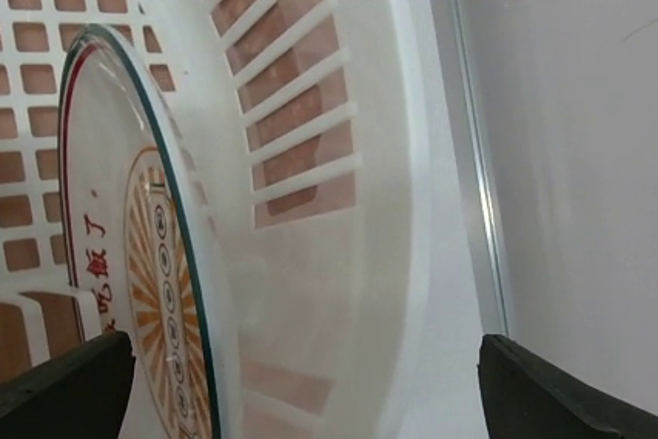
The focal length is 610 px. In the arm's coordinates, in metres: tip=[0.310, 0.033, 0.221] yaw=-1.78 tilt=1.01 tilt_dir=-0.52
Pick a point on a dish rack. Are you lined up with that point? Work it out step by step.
Dish rack: pixel (256, 8)
Where the gripper would land if lowered straight down: (157, 326)
Error right in the image ≈ 0.031 m
Error up in the image ≈ 0.155 m
Image right, in the arm's axes = (cos(yaw), sin(yaw)) = (cos(-1.78), sin(-1.78)) = (-0.208, -0.978)
Image up, in the arm's axes = (-sin(yaw), cos(yaw)) = (0.978, -0.208)
Move = error right · image right + error up · image up = 0.031 · (-0.208, -0.978) + 0.155 · (0.978, -0.208) = (0.145, -0.063) m
New position = tip + move = (0.310, 0.033) + (0.145, -0.063) = (0.455, -0.030) m
Distance to move = √(0.145² + (-0.063)²) = 0.158 m
Lined up (within 0.02 m)? 0.158 ≥ 0.02, so no
